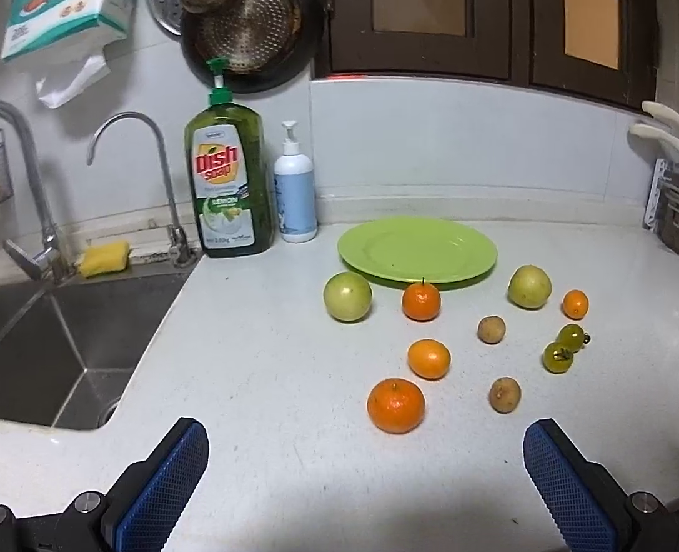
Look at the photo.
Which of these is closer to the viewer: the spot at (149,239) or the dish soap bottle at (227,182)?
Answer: the dish soap bottle at (227,182)
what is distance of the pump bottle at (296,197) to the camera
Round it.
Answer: 0.56 metres
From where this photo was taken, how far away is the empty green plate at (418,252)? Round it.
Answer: 0.53 metres
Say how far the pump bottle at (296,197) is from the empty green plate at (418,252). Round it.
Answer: 0.19 metres
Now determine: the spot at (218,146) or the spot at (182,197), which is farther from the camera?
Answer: the spot at (182,197)
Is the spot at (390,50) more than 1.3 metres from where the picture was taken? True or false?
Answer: false
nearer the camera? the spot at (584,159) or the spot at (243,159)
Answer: the spot at (243,159)
